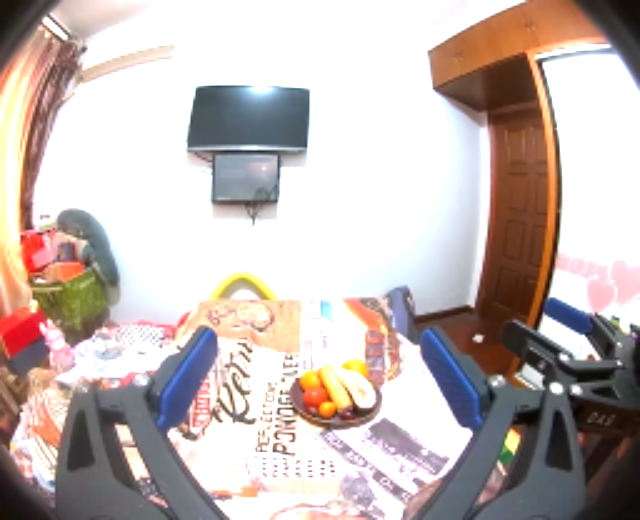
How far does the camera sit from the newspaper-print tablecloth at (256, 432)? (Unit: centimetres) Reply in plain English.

About 35.2 centimetres from the camera.

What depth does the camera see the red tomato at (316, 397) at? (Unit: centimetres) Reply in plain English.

Roughly 41.9 centimetres from the viewpoint.

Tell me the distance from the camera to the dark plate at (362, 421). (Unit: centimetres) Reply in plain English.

The depth is 39.8 centimetres.

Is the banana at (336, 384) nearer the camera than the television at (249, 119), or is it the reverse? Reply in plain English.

It looks like the banana is nearer.

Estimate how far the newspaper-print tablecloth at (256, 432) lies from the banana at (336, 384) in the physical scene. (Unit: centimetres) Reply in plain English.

Straight line: 18.3 centimetres.

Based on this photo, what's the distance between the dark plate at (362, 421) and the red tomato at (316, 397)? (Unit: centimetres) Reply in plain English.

Looks like 10.5 centimetres.

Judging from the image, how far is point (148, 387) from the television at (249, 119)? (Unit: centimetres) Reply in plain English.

~149.8 centimetres

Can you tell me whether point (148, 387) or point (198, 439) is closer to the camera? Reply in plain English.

Point (148, 387) is closest.

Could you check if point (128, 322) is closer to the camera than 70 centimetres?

No.

